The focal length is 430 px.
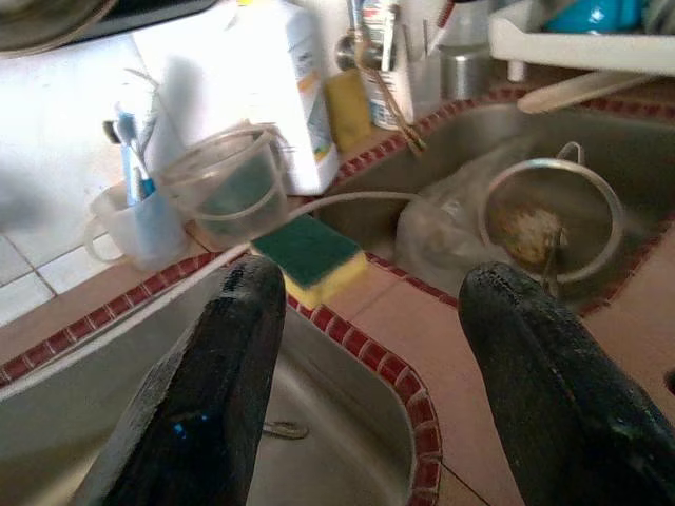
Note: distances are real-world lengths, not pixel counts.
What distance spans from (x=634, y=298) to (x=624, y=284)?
0.049 feet

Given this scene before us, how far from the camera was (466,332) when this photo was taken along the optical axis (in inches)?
3.91

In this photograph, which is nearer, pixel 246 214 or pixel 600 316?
pixel 600 316

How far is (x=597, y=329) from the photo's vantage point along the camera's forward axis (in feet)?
0.961

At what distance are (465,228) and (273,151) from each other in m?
0.271

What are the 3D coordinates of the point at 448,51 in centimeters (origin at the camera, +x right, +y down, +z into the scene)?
(16.2, -30.2, 63.3)

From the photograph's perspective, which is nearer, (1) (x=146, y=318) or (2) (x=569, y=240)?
(1) (x=146, y=318)

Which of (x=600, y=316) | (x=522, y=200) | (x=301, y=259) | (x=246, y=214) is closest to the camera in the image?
(x=600, y=316)

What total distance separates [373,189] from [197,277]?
0.867ft

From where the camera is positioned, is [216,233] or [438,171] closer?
[216,233]

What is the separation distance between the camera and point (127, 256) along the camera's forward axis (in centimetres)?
43.4

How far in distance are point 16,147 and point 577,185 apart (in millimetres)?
629

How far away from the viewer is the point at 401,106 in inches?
23.10

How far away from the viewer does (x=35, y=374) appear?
0.365 metres

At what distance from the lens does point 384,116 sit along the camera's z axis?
59.9 cm

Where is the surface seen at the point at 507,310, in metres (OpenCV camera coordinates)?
(0.031, 0.011, 0.078)

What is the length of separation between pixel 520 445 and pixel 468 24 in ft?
2.236

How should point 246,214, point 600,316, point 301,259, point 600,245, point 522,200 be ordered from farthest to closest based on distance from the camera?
point 522,200, point 600,245, point 246,214, point 301,259, point 600,316

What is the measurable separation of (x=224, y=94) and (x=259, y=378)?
47.1 centimetres

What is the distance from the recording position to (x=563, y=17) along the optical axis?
2.016 ft

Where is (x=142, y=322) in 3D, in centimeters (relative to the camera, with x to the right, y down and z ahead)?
(-19.2, 6.8, 40.8)

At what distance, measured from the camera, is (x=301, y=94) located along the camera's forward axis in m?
0.434

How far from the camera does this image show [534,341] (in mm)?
69
